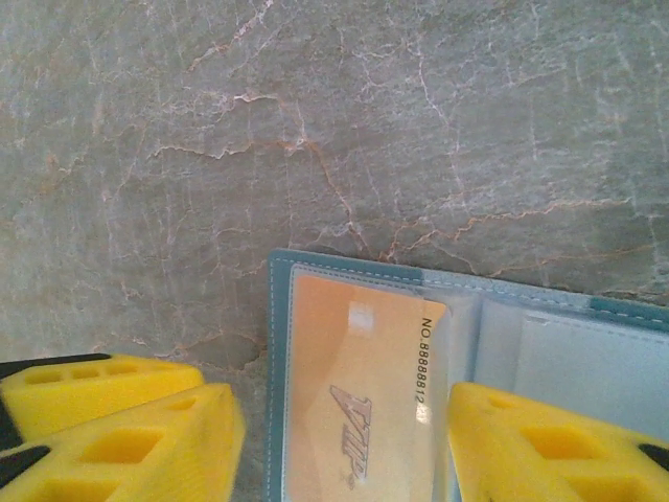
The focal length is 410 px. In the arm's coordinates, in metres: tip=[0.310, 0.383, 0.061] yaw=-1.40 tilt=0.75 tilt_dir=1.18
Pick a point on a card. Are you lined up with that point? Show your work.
Card: pixel (355, 397)
Going straight down, the gripper lands at: (410, 360)
Error right in the picture: about -0.020 m
Error up in the picture: about -0.017 m
Picture right, in the arm's axes = (cos(yaw), sin(yaw)) = (cos(-1.40), sin(-1.40)) = (0.170, -0.985)
Picture up, in the arm's axes = (-sin(yaw), cos(yaw)) = (0.985, 0.170)
Move = error right * picture right + error up * picture up = -0.020 * (0.170, -0.985) + (-0.017) * (0.985, 0.170) = (-0.020, 0.017) m
New position = tip + move = (0.310, 0.383) + (-0.020, 0.017) = (0.290, 0.400) m
Distance to move = sqrt((-0.020)^2 + 0.017^2) = 0.026 m
Lined up (within 0.02 m)? 0.026 >= 0.02, so no
